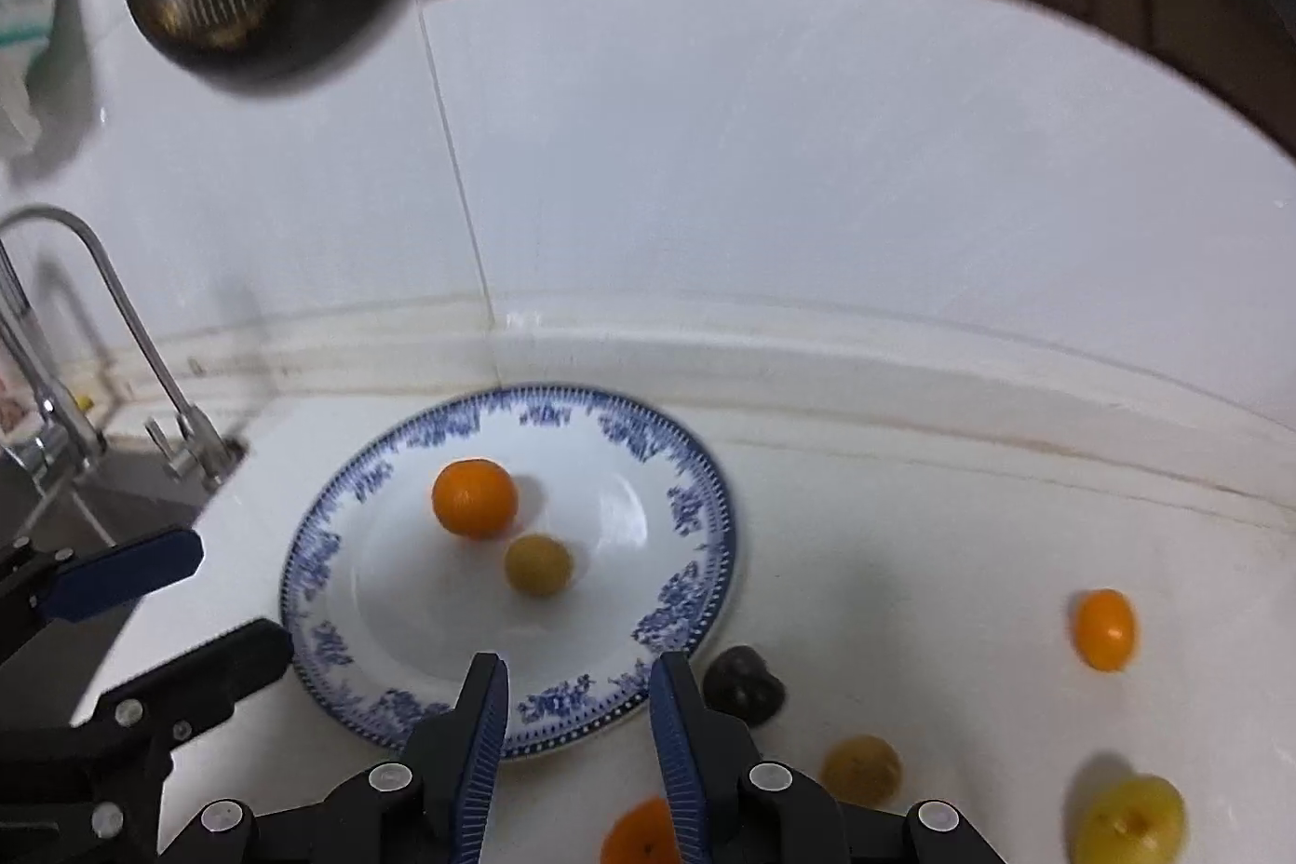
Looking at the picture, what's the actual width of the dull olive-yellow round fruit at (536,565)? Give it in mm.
30 mm.

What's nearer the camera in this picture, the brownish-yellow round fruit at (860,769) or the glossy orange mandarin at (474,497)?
The brownish-yellow round fruit.

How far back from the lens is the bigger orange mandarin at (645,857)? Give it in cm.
14.3 cm.

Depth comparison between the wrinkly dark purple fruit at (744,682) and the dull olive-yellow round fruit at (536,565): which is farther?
The dull olive-yellow round fruit.

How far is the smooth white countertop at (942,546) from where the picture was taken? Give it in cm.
23.6 cm.

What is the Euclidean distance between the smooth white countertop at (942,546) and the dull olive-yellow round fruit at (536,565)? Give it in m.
0.193 m.

